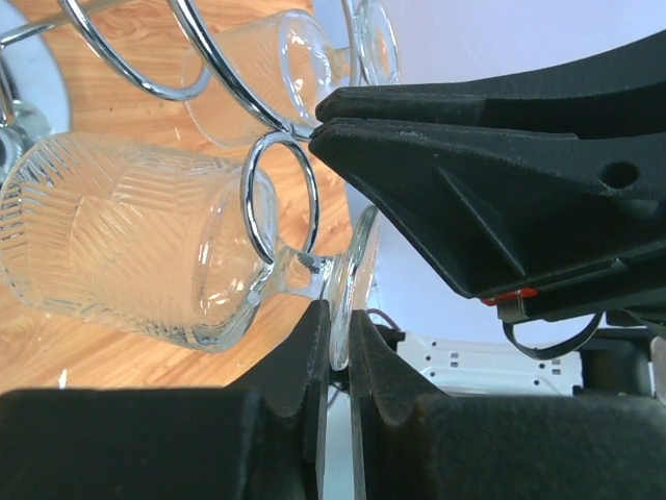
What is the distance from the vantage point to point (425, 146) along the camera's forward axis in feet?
0.398

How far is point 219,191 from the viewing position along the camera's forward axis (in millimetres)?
142

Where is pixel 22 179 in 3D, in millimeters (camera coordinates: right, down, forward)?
(-98, -22, 142)

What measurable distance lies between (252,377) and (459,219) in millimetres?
90

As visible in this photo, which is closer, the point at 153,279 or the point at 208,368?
the point at 153,279

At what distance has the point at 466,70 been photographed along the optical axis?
69.7cm

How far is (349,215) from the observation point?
0.787 m

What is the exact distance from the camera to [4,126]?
275 millimetres

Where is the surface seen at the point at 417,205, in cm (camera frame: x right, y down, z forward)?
(2.7, -1.4, 14.2)

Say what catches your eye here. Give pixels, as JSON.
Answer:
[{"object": "chrome hook ring", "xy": [250, 198]}, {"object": "ribbed wine glass", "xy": [130, 245]}]

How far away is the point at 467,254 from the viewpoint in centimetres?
15.7

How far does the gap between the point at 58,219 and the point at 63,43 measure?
0.261m

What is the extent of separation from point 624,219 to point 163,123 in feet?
1.275

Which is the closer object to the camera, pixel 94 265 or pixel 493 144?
pixel 493 144

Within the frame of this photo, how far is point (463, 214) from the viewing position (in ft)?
0.469

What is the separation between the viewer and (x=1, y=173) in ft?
0.897

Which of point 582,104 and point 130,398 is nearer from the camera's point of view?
point 130,398

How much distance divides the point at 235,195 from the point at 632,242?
0.386 feet
